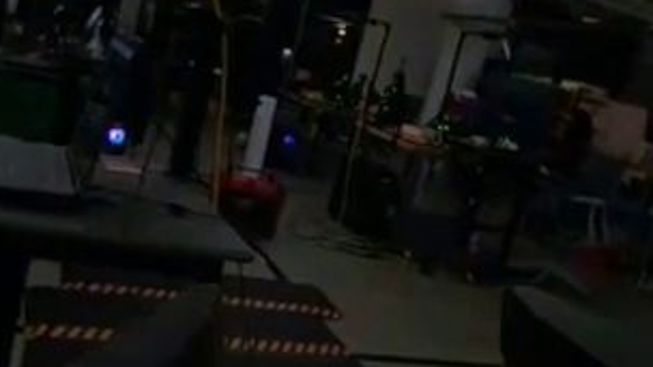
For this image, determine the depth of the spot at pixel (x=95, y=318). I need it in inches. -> That's 107.4 in.
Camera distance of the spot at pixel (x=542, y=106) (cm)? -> Approximately 485.9 cm.
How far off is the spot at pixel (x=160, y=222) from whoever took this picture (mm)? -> Maybe 1156 mm.
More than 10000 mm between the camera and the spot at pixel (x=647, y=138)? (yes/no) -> no
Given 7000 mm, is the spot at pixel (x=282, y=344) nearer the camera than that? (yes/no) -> yes
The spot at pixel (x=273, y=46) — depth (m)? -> Roughly 5.494 m.
